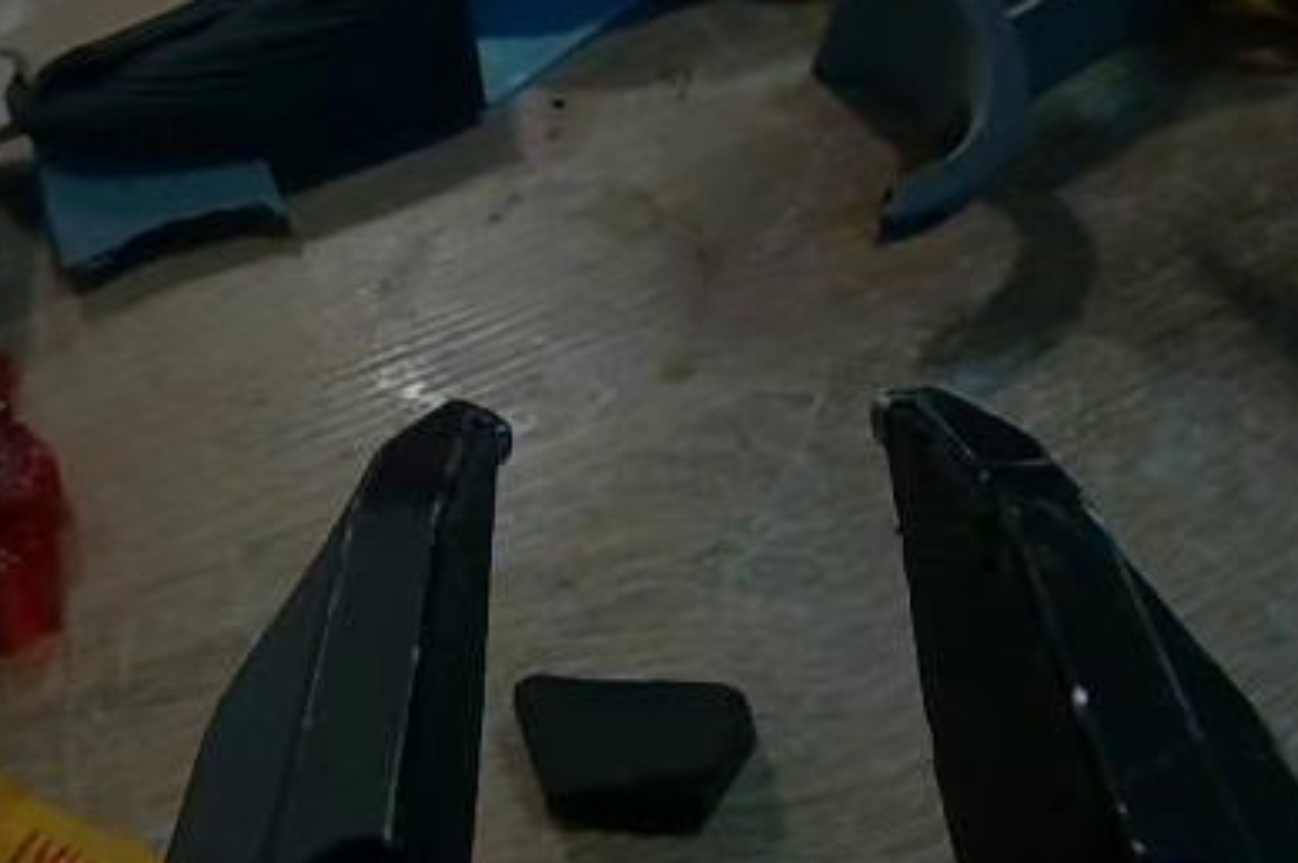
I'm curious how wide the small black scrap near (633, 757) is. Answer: about 1.9 centimetres
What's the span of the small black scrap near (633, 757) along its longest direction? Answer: about 2.9 centimetres
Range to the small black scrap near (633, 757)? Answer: about 18.6 centimetres
